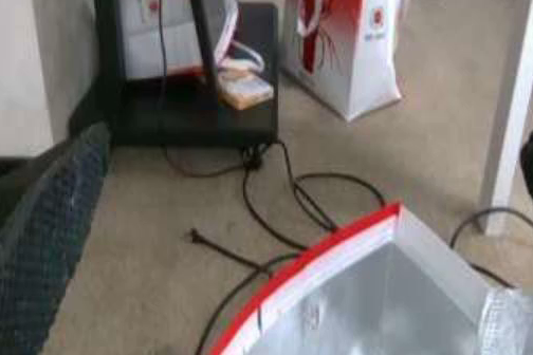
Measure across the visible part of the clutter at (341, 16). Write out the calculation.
Physical size ≈ 29.3 cm
Endpoints: (284, 12), (398, 21)
Apparent size = √((398 - 284)² + (21 - 12)²) = 114 px
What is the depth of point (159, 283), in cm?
79.2
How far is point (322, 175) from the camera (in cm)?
102.9
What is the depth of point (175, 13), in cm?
103.4
